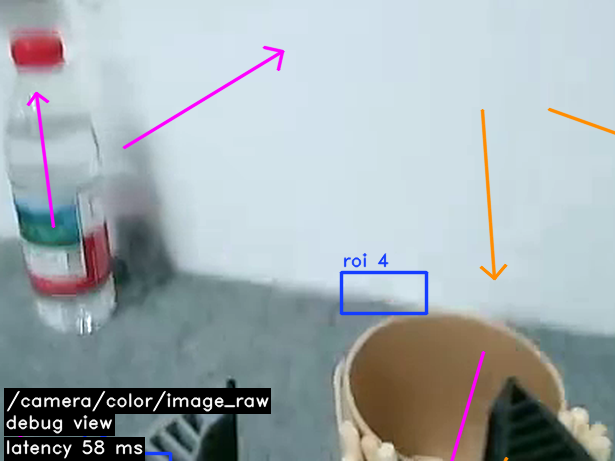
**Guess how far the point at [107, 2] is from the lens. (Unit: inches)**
About 18.4 inches from the camera.

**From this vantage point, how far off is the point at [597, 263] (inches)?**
About 19.5 inches from the camera.

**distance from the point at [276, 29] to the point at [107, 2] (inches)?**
Roughly 4.6 inches in a straight line.

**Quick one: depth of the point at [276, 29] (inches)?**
Around 17.8 inches.

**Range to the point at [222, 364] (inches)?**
I'd estimate 17.8 inches.

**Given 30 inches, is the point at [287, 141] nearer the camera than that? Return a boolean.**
True

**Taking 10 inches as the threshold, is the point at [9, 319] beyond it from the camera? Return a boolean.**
True

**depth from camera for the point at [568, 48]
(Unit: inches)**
About 16.5 inches.

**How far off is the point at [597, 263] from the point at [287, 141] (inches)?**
Estimated: 9.2 inches.

